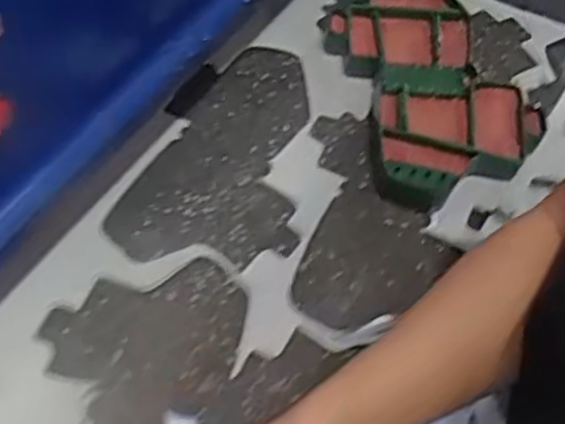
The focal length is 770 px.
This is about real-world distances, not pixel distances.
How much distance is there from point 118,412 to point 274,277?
0.605 feet

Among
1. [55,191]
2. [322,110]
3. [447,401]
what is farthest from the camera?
[322,110]

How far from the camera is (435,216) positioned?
0.767 m

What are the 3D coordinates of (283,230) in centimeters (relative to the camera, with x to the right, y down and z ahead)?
(0.1, 1.7, 73.7)

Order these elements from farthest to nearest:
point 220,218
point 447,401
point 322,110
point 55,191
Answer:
point 322,110, point 220,218, point 55,191, point 447,401

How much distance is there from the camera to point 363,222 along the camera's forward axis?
755 mm

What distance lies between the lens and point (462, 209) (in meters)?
0.775

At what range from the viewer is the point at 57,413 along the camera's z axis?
0.611m

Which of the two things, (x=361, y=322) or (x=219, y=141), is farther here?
(x=219, y=141)

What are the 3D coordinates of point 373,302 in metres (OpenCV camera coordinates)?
(0.084, 0.084, 0.716)

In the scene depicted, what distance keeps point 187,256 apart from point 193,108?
0.588 ft

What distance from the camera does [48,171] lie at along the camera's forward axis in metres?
0.571

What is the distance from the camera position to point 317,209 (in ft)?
2.459

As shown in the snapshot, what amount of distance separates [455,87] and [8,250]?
49.8 cm

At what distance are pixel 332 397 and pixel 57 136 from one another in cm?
30.0

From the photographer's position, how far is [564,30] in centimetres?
95.0

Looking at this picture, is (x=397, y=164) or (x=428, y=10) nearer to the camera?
(x=397, y=164)

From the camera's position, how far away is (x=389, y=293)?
723mm

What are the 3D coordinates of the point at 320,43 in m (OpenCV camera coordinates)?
(0.043, -0.193, 0.887)

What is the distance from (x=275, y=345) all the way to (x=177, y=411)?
10.1 cm

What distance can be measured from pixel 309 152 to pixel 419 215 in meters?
0.127

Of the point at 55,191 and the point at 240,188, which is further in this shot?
the point at 240,188

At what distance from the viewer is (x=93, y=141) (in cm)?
59.5
